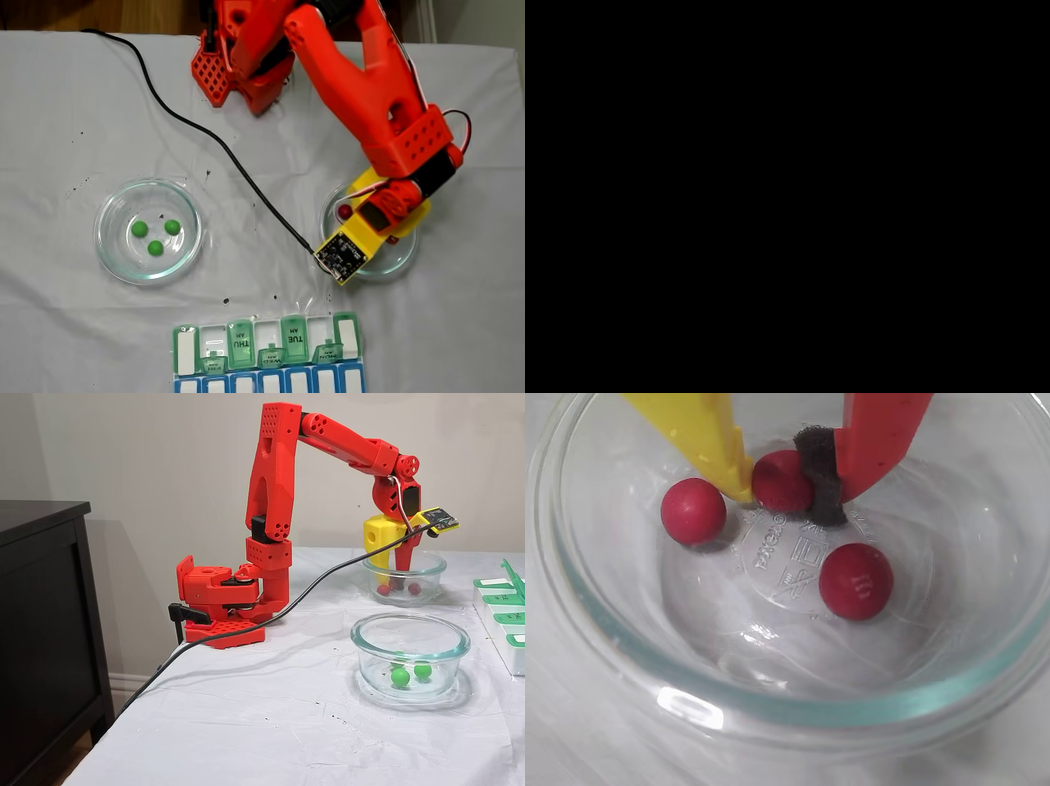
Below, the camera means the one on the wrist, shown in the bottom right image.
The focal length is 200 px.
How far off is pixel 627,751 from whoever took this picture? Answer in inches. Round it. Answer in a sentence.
Along the camera's viewing axis, pixel 627,751 is 4 inches out.

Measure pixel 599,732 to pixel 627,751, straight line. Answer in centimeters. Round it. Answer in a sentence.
Going straight from pixel 599,732 to pixel 627,751 covers 2 centimeters.

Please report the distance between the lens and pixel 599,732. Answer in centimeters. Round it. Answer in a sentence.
Pixel 599,732 sits 10 centimeters from the camera.

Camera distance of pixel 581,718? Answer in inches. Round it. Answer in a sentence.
Relative to the camera, pixel 581,718 sits at a depth of 4 inches.

